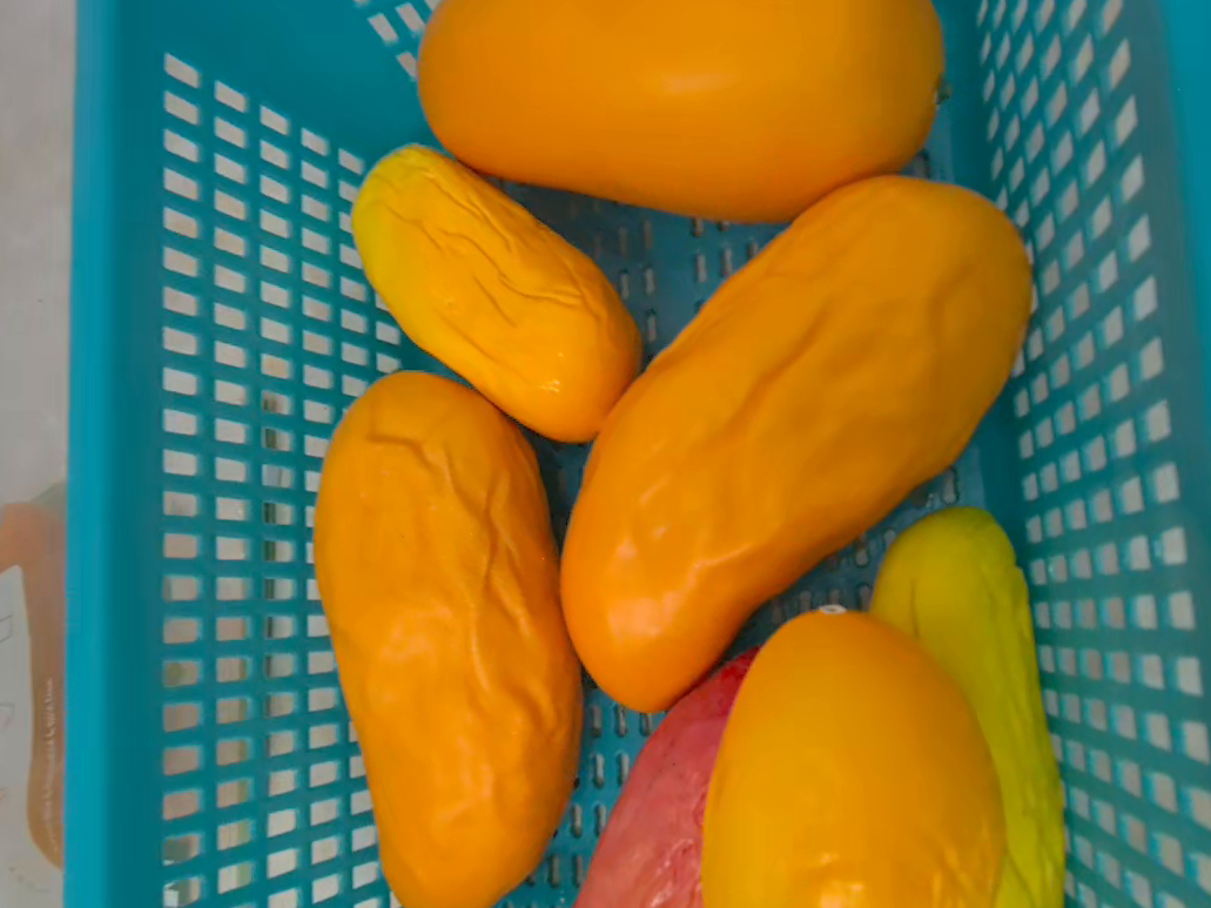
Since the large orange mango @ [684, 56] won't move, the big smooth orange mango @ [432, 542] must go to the right in the image to meet it.
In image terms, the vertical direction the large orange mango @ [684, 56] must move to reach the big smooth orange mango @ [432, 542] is down.
